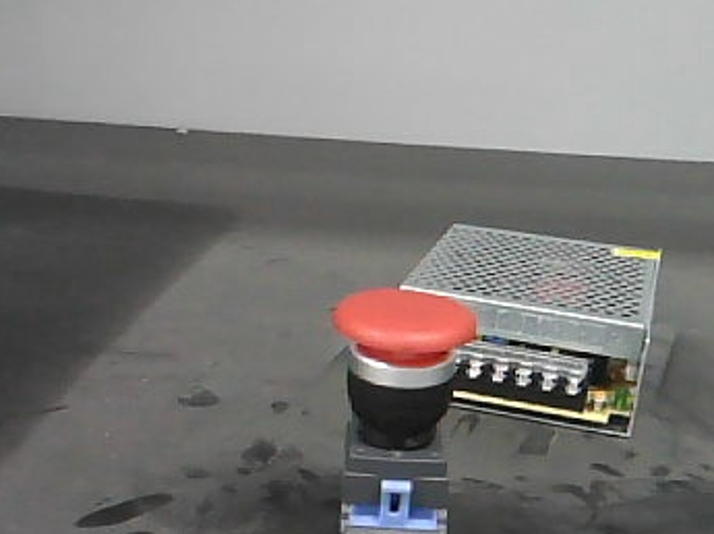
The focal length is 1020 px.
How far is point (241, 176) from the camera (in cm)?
72.0
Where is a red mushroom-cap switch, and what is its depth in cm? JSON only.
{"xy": [396, 325], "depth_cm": 26.4}
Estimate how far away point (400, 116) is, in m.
0.863
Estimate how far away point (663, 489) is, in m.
0.350
